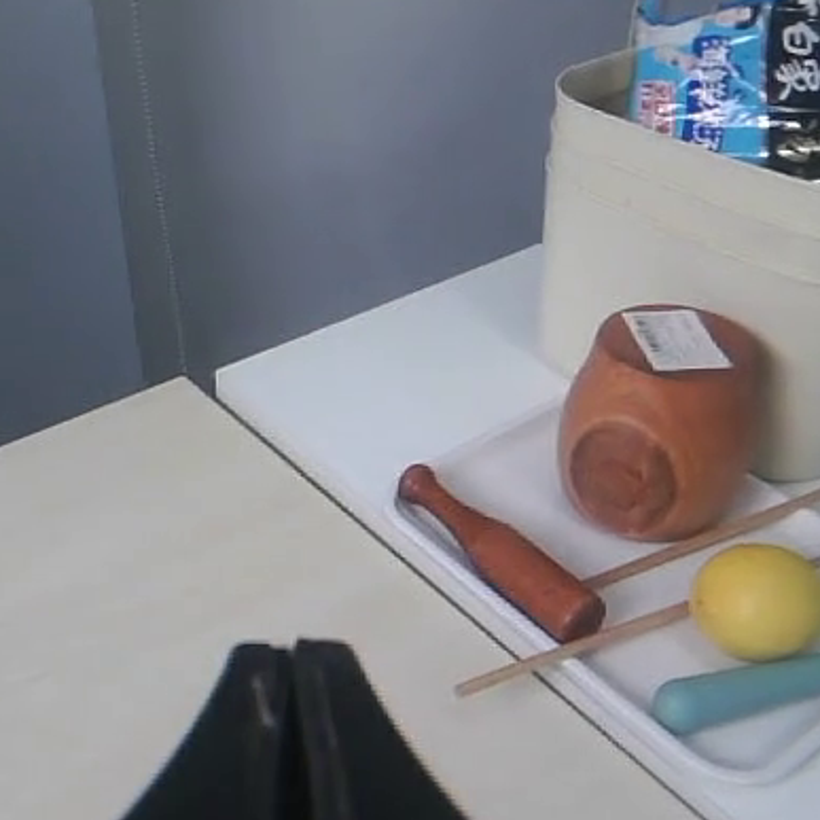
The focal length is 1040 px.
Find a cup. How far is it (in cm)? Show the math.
Position in the image: (657, 433)
Opposite edges: (643, 538), (677, 305)
Size in the image = sqrt((677 - 643)**2 + (538 - 305)**2) = 235 px
True size ~ 13.1 cm
Distance = focal length * true size / size in the image = 1040 * 13.1 / 235 = 58.0 cm
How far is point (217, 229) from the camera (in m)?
1.09
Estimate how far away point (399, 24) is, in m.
1.10
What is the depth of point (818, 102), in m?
0.56
